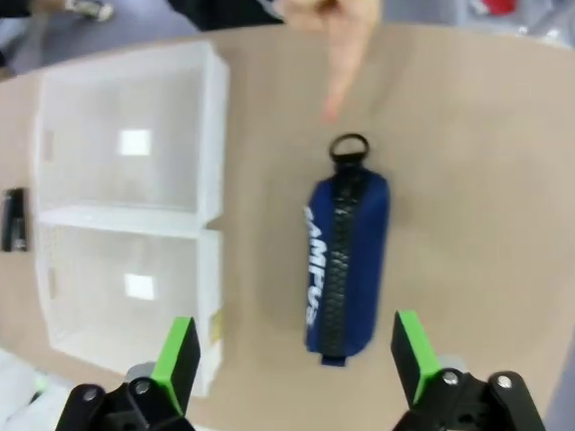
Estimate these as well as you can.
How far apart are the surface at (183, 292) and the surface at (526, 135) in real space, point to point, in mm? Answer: About 488 mm apart.
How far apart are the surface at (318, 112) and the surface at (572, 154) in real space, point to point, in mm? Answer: About 325 mm apart.
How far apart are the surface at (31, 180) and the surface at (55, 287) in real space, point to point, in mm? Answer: About 205 mm apart.
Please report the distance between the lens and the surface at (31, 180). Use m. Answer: The surface at (31, 180) sits about 0.537 m away.
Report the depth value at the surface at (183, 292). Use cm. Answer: Roughly 48.2 cm from the viewpoint.
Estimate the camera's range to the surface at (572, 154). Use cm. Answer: The surface at (572, 154) sits about 34.6 cm away.
